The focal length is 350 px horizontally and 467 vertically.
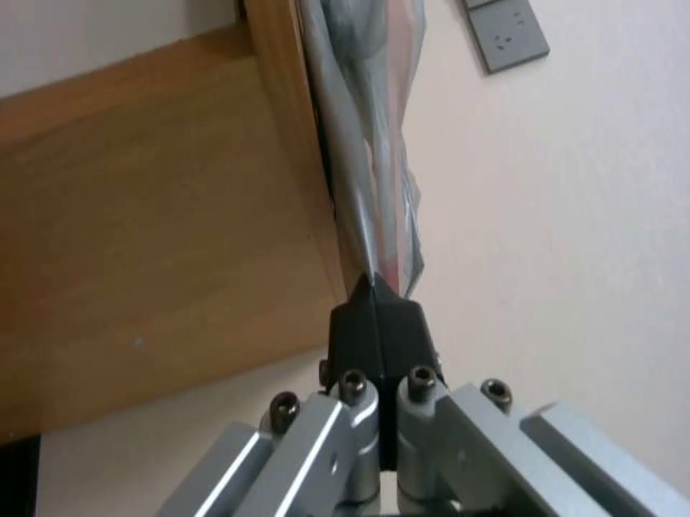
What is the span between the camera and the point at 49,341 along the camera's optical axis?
23.7 centimetres

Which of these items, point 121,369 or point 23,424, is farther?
point 23,424

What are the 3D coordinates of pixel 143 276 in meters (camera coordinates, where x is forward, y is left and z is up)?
(0.188, 0.109, -0.007)

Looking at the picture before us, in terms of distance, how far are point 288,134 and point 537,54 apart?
0.47m

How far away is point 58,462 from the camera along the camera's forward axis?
0.40 m

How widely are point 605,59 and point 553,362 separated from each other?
32.1 cm

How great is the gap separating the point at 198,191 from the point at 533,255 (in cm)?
37.6

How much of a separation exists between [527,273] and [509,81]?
0.677 ft

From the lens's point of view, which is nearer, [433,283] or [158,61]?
[158,61]

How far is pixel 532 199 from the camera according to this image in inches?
16.45

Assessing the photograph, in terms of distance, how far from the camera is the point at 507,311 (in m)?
0.38

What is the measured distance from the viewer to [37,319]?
0.692 ft

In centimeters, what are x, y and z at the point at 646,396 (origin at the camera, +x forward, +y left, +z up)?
(34.4, -30.1, -10.3)

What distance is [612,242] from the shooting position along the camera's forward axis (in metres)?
0.39

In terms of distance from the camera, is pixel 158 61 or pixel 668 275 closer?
pixel 158 61

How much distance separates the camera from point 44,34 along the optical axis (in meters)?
0.12

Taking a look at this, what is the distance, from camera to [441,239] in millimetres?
417

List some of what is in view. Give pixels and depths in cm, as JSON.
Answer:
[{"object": "garbage bag", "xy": [374, 179], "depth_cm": 13.7}]
